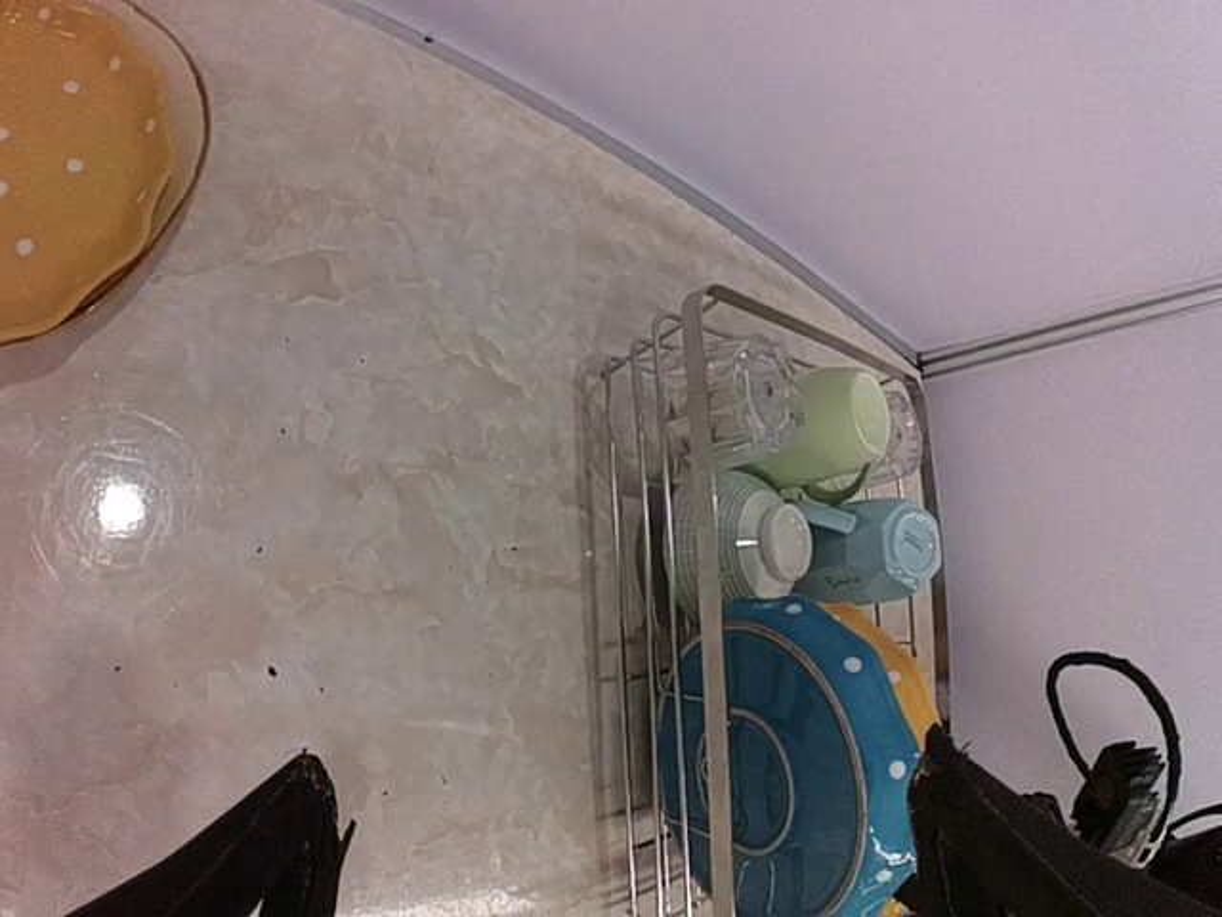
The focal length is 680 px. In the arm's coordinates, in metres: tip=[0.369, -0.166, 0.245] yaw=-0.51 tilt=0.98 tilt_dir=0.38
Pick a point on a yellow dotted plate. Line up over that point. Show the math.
Yellow dotted plate: at (86, 148)
Going straight down, the gripper lands at: (256, 677)
Error right in the picture ≈ -0.123 m
Error up in the picture ≈ 0.215 m
Picture right, in the arm's axes = (cos(yaw), sin(yaw)) = (cos(-0.51), sin(-0.51)) = (0.873, -0.488)
Picture up, in the arm's axes = (-sin(yaw), cos(yaw)) = (0.488, 0.873)
Move = error right × picture right + error up × picture up = -0.123 × (0.873, -0.488) + 0.215 × (0.488, 0.873) = (-0.002, 0.248) m
New position = tip + move = (0.369, -0.166) + (-0.002, 0.248) = (0.367, 0.082) m
Length of the move = √((-0.002)² + 0.248²) = 0.248 m
Already lined up (within 0.02 m)? 0.248 ≥ 0.02, so no
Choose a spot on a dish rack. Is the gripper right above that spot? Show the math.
Dish rack: at (663, 889)
Going straight down, the gripper lands at: (256, 677)
Error right in the picture ≈ 0.260 m
Error up in the picture ≈ -0.161 m
Picture right, in the arm's axes = (cos(yaw), sin(yaw)) = (cos(-0.51), sin(-0.51)) = (0.873, -0.488)
Picture up, in the arm's axes = (-sin(yaw), cos(yaw)) = (0.488, 0.873)
Move = error right × picture right + error up × picture up = 0.260 × (0.873, -0.488) + (-0.161) × (0.488, 0.873) = (0.148, -0.267) m
New position = tip + move = (0.369, -0.166) + (0.148, -0.267) = (0.517, -0.433) m
Length of the move = √(0.148² + (-0.267)²) = 0.305 m
Lined up (within 0.02 m)? 0.305 ≥ 0.02, so no
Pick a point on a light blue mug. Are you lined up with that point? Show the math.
Light blue mug: at (875, 545)
Going straight down, the gripper lands at: (256, 677)
Error right in the picture ≈ 0.343 m
Error up in the picture ≈ 0.071 m
Picture right, in the arm's axes = (cos(yaw), sin(yaw)) = (cos(-0.51), sin(-0.51)) = (0.873, -0.488)
Picture up, in the arm's axes = (-sin(yaw), cos(yaw)) = (0.488, 0.873)
Move = error right × picture right + error up × picture up = 0.343 × (0.873, -0.488) + 0.071 × (0.488, 0.873) = (0.334, -0.105) m
New position = tip + move = (0.369, -0.166) + (0.334, -0.105) = (0.703, -0.271) m
Length of the move = √(0.334² + (-0.105)²) = 0.350 m
Lined up (within 0.02 m)? 0.350 ≥ 0.02, so no
